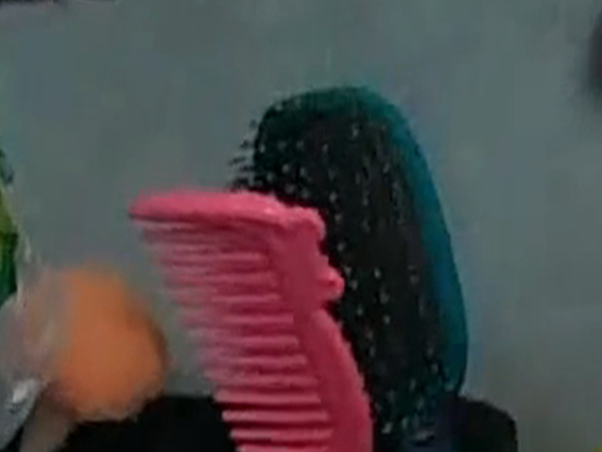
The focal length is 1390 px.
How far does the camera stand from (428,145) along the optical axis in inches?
17.49

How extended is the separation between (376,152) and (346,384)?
7.2cm

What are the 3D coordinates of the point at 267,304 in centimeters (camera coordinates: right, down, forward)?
(-1.0, 2.3, 41.3)

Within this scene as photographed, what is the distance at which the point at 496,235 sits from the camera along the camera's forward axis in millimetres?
470

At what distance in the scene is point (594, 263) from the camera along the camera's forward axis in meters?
0.485

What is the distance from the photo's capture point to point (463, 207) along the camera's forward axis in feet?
1.513

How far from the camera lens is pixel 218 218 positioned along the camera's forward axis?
0.388m

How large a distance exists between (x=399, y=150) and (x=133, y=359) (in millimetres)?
107

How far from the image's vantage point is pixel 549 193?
1.507ft

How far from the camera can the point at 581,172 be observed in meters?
0.456

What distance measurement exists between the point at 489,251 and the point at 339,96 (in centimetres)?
8.0

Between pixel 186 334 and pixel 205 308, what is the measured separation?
0.057 feet

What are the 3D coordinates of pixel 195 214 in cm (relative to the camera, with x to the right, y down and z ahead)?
(-3.0, -0.3, 38.8)

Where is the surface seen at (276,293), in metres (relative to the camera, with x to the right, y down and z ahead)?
(-0.007, 0.020, 0.409)

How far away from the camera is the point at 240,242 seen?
0.393 meters

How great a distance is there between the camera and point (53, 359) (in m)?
0.429

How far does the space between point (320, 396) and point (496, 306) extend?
8.3 cm

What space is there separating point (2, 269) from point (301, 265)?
8.5 centimetres
